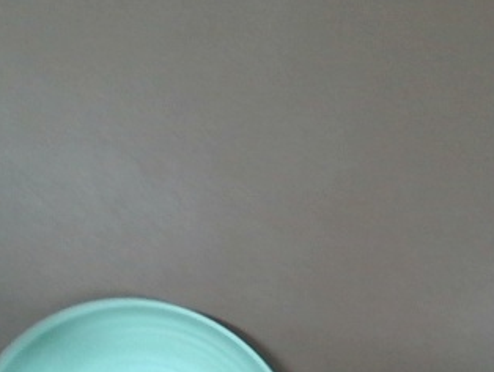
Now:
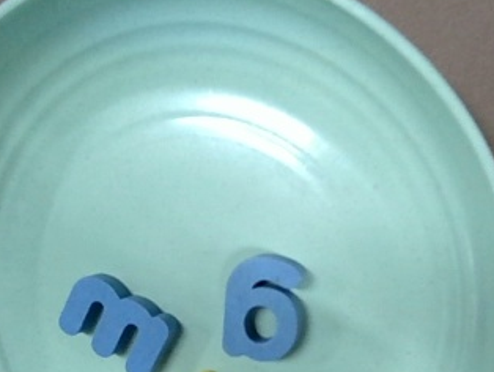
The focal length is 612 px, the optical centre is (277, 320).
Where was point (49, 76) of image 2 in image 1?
[57, 353]
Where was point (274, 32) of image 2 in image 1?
[172, 326]
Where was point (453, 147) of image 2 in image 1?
out of view
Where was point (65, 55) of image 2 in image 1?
[65, 343]
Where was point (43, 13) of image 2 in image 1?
[57, 328]
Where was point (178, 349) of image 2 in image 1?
out of view
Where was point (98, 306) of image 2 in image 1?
out of view
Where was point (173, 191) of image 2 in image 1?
out of view
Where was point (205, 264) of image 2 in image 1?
out of view
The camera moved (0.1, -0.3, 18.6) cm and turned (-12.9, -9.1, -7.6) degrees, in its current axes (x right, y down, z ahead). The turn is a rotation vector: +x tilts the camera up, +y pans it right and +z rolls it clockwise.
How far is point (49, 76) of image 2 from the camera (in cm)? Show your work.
Match in image 1: (57, 353)
Lens distortion: small
Corrected for the turn = (57, 353) rotated by (12.9, 9.1, 7.6) degrees = (166, 193)
Disparity in x = 166 - 49 = 117 px
Pixels from centre = 166 - 277 = -111 px
Depth = (focal length * move right - pixels from centre * move ahead) / disparity = (612 * 0.1 - (-111) * 18.6) / 117 = (61.2 - (-2064.6)) / 117 = 2125.8 / 117 = 18.2 cm
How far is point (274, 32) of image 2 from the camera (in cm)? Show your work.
Match in image 1: (172, 326)
Lens distortion: small
Corrected for the turn = (172, 326) rotated by (12.9, 9.1, 7.6) degrees = (278, 179)
Disparity in y = 179 - 32 = 147 px
Pixels from centre = 179 - 320 = -141 px
Depth = (focal length * move down - pixels from centre * move ahead) / disparity = (612 * (-0.3) - (-141) * 18.6) / 147 = (-183.6 - (-2622.6)) / 147 = 2439 / 147 = 16.6 cm
